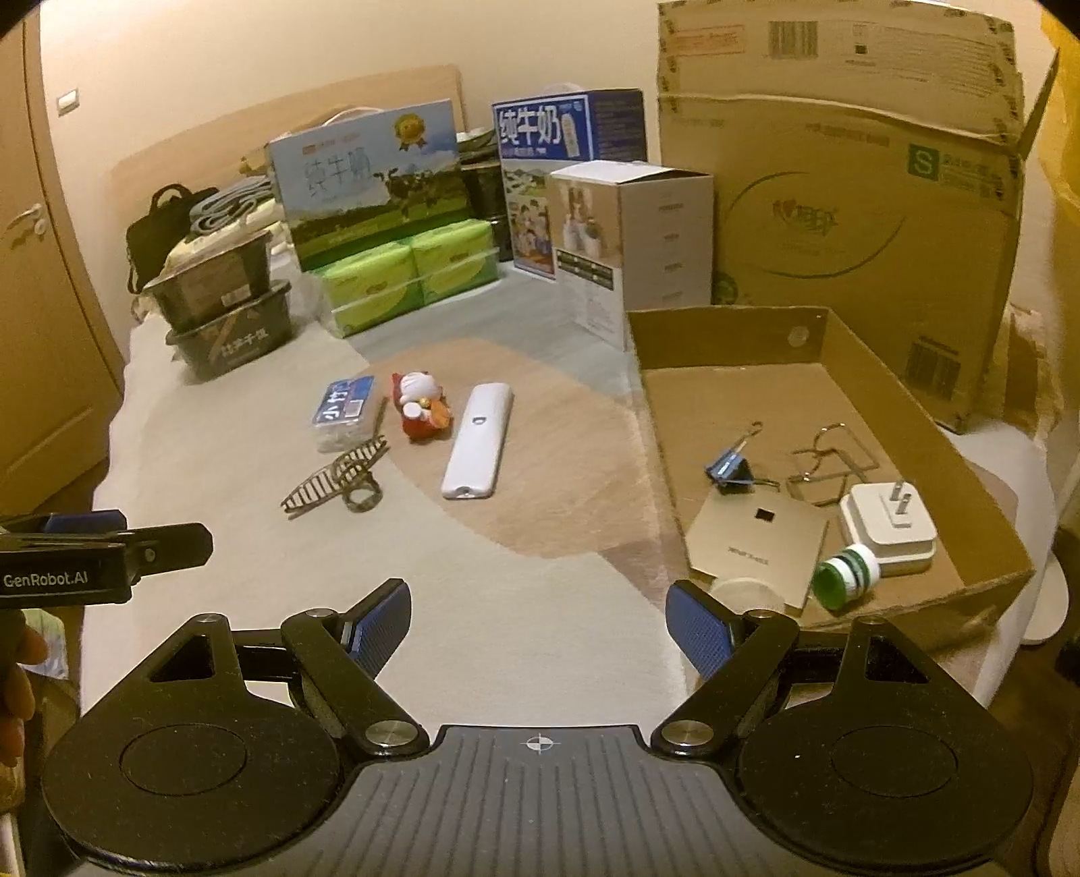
> Check whether the white remote at x=478, y=440 measures more than 4 inches from side to side. Return JSON.
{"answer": false}
> Which sits in front relative to the camera, the green-capped bottle at x=844, y=577 or the white remote at x=478, y=440? Return JSON.
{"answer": "green-capped bottle"}
> I want the one farther from the camera, the binder clip at x=733, y=467 or the white plug adapter at x=888, y=523. Return JSON.
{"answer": "binder clip"}
> What's the camera's distance to the shallow cardboard tray at x=929, y=472 (inches)? Return JSON.
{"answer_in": 11.2}
